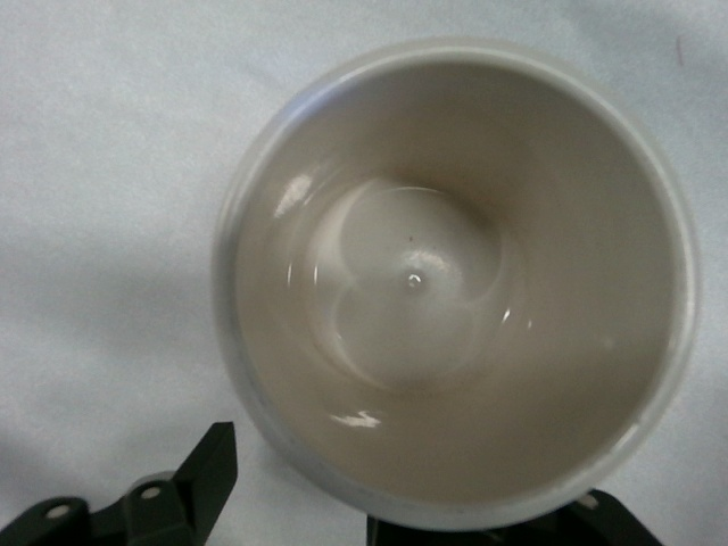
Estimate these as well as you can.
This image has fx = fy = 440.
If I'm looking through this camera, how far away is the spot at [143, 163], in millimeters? The spot at [143, 163] sits 167 mm from the camera.
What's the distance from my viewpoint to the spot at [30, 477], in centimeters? The spot at [30, 477] sits 16.0 cm from the camera.
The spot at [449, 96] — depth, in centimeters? The spot at [449, 96] sits 11.9 cm from the camera.
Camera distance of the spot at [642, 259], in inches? From where the picture was taken, the spot at [642, 259] is about 4.9 in away.
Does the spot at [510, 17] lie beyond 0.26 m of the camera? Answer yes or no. No
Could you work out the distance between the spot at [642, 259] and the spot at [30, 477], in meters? The direct distance between the spot at [642, 259] and the spot at [30, 477] works out to 0.220 m.
